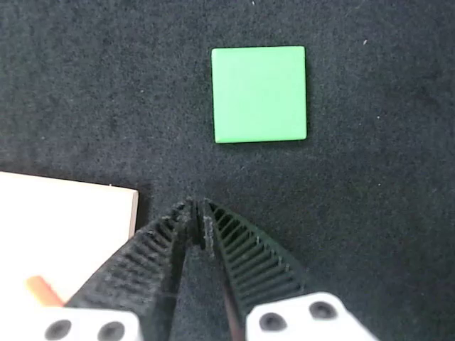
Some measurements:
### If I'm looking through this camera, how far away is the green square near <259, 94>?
0.124 m

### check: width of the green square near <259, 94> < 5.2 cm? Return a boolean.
True

